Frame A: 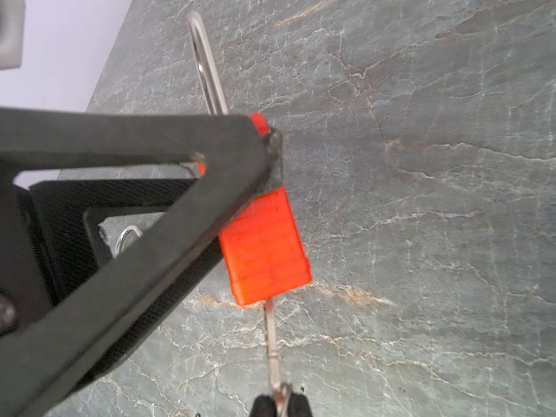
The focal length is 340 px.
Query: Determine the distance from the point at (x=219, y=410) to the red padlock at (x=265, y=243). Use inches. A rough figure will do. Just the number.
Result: 9
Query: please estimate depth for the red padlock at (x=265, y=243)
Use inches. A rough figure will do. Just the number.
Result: 3
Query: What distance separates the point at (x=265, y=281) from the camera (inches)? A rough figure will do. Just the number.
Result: 3
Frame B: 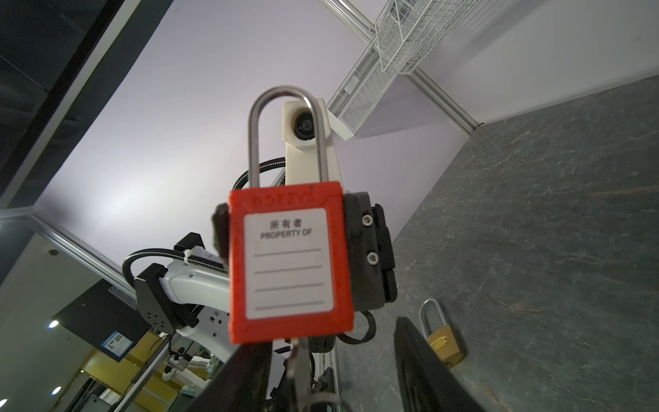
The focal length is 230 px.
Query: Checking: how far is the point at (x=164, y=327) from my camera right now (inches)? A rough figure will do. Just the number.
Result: 15
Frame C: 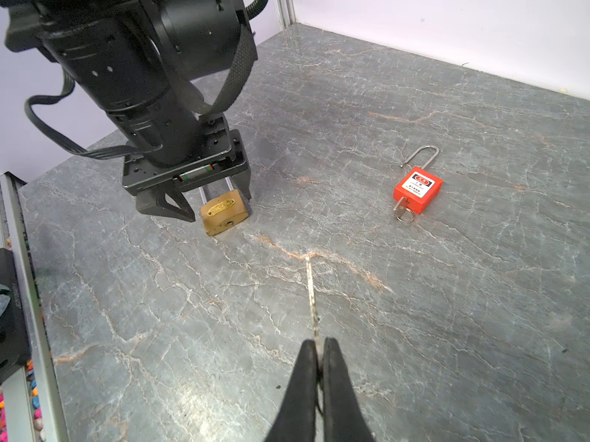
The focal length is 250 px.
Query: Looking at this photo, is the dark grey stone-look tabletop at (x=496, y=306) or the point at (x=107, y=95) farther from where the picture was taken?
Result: dark grey stone-look tabletop at (x=496, y=306)
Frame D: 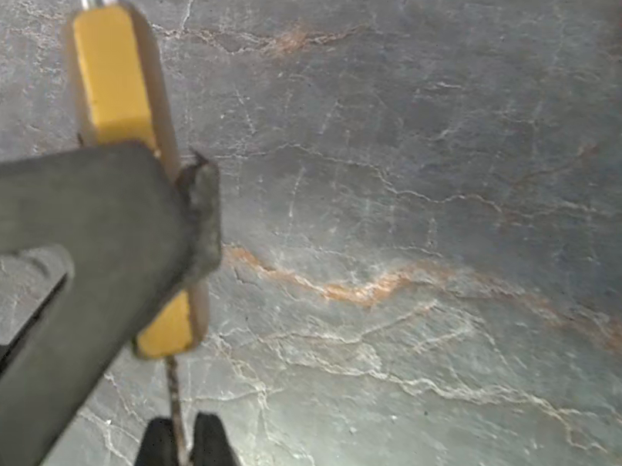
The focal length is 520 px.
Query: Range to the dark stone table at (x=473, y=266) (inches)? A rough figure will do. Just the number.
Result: 9
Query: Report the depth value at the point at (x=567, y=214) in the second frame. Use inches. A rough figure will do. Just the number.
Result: 12
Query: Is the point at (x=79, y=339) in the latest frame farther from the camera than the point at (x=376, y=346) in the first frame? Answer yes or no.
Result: no
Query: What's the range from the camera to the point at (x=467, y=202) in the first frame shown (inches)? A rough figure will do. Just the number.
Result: 8
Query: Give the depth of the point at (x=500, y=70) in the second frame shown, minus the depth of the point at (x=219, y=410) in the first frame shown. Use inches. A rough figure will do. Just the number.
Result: 11
